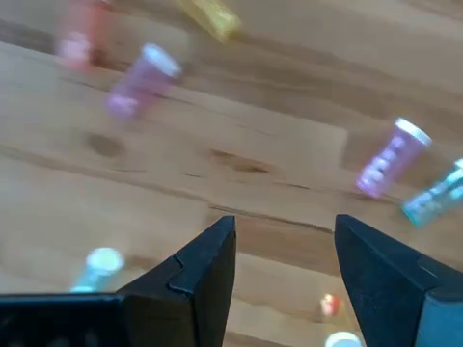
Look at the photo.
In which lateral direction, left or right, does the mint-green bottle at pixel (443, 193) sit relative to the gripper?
Pretty sure it's right.

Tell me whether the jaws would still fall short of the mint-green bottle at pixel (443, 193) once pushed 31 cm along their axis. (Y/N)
N

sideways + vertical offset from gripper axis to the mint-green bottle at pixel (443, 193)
The gripper should go 14.7 cm right and 5.5 cm down.

